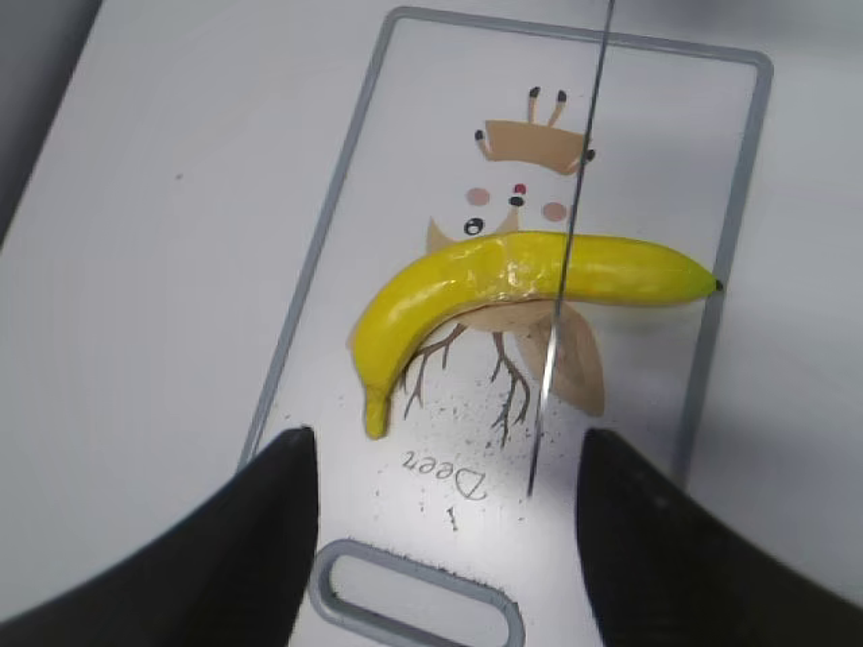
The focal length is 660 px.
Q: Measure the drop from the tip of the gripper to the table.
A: 21.6 cm
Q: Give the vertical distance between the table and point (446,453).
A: 0.0 cm
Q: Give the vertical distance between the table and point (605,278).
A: 3.3 cm
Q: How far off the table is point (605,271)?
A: 3.4 cm
